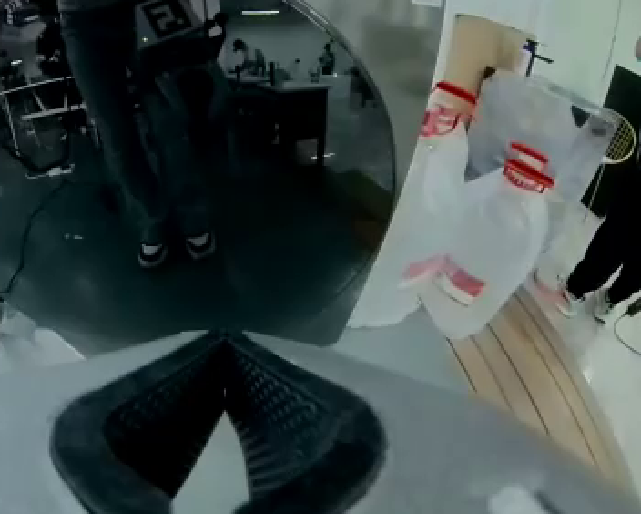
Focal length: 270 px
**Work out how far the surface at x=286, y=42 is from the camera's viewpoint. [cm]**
approximately 15.8 centimeters

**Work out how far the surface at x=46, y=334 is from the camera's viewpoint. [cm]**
approximately 52.4 centimeters

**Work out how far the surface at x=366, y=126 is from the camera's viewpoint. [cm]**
approximately 23.0 centimeters

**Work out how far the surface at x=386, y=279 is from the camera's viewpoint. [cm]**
approximately 59.2 centimeters

